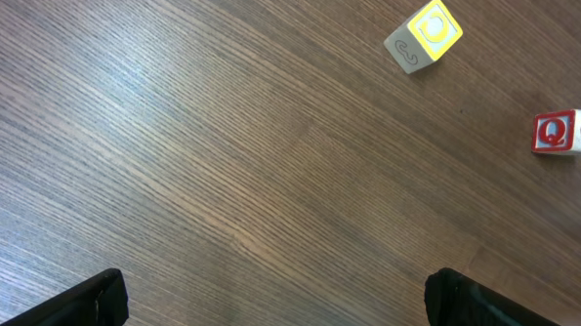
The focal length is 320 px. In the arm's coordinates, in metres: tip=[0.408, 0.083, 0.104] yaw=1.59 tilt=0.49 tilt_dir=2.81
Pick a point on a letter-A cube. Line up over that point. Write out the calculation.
Letter-A cube: at (430, 31)
Where the gripper would land: (249, 224)
Gap right in the image ≈ 0.110 m
Gap up in the image ≈ 0.124 m
Image right, in the arm's axes = (cos(yaw), sin(yaw)) = (cos(1.59), sin(1.59)) = (-0.019, 1.000)
Image up, in the arm's axes = (-sin(yaw), cos(yaw)) = (-1.000, -0.019)
Move = gap right × image right + gap up × image up = 0.110 × (-0.019, 1.000) + 0.124 × (-1.000, -0.019) = (-0.126, 0.108) m
Goal = tip + move = (0.408, 0.083) + (-0.126, 0.108) = (0.282, 0.191) m
Distance to move = √((-0.126)² + 0.108²) = 0.166 m
Lined up before the move (within 0.02 m)? 0.166 ≥ 0.02, so no
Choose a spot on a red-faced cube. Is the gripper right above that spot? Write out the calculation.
Red-faced cube: at (564, 128)
Where the gripper would land: (249, 224)
Gap right in the image ≈ 0.226 m
Gap up in the image ≈ 0.069 m
Image right, in the arm's axes = (cos(yaw), sin(yaw)) = (cos(1.59), sin(1.59)) = (-0.019, 1.000)
Image up, in the arm's axes = (-sin(yaw), cos(yaw)) = (-1.000, -0.019)
Move = gap right × image right + gap up × image up = 0.226 × (-0.019, 1.000) + 0.069 × (-1.000, -0.019) = (-0.073, 0.225) m
Goal = tip + move = (0.408, 0.083) + (-0.073, 0.225) = (0.335, 0.308) m
Distance to move = √((-0.073)² + 0.225²) = 0.237 m
Lined up (within 0.02 m)? 0.237 ≥ 0.02, so no
